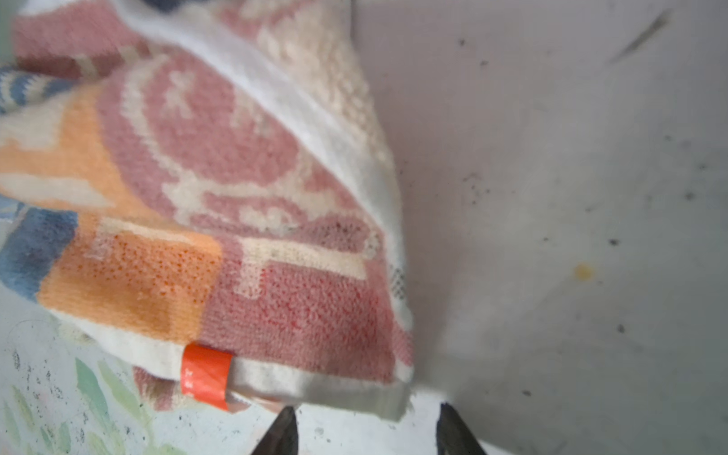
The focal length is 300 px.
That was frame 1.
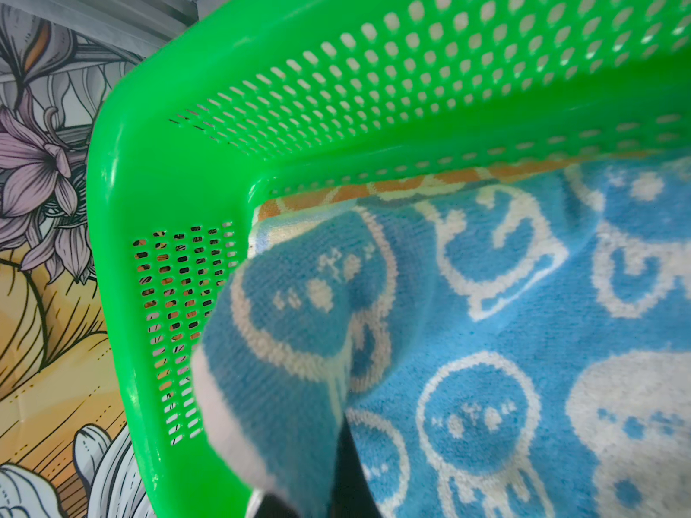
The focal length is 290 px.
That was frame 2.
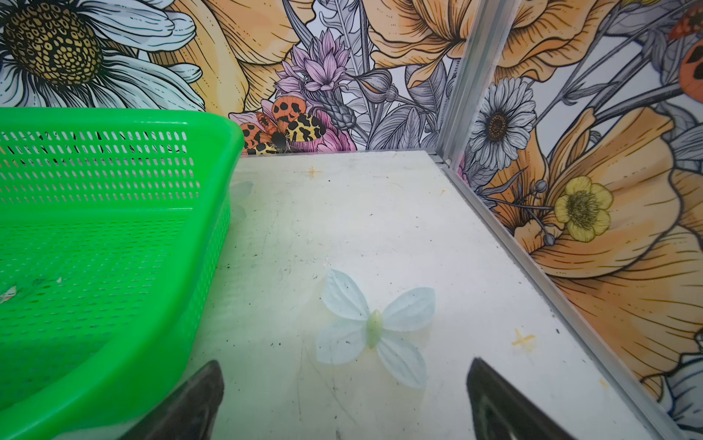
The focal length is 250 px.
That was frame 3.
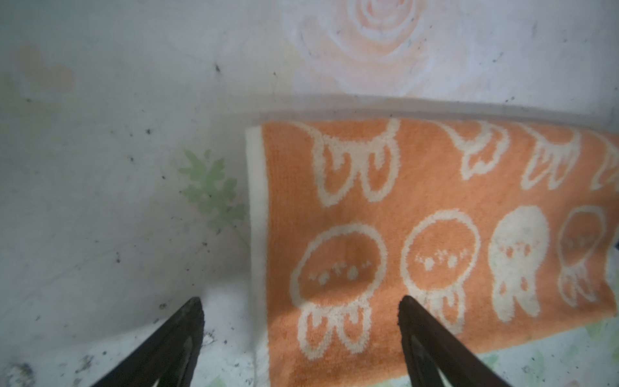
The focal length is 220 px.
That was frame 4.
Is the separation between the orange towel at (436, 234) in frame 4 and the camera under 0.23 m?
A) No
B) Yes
B

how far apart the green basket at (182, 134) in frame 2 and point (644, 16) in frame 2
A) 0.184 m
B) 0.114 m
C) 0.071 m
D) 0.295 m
A

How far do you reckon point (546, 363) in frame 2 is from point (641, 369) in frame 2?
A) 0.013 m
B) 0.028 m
B

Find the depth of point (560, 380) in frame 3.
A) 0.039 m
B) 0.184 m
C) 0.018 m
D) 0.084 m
B

